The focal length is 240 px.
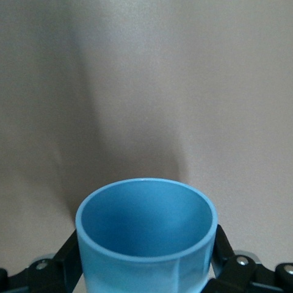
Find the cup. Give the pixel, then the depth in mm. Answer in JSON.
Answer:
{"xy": [145, 238], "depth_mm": 165}

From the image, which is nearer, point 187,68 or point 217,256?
point 217,256

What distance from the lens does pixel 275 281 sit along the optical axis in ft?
0.316

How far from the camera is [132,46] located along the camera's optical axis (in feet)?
0.562

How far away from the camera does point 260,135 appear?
0.607ft

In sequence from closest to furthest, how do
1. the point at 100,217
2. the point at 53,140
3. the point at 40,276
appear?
1. the point at 40,276
2. the point at 100,217
3. the point at 53,140

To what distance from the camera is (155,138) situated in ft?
0.584

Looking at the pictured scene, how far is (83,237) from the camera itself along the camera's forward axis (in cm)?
11.4

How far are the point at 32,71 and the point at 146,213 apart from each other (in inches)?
4.88

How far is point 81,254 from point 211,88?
0.465 feet

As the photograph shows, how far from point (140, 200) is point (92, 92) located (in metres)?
0.083

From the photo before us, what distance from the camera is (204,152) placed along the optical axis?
0.597ft

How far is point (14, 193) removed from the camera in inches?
6.75

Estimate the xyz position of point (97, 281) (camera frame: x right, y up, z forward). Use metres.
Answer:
(-0.023, -0.064, 0.113)

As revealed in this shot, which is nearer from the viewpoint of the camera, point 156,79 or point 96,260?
point 96,260

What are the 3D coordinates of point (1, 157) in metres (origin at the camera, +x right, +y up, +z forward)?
(-0.099, -0.008, 0.169)

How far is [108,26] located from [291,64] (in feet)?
0.482

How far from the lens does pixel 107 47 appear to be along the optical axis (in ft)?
0.558
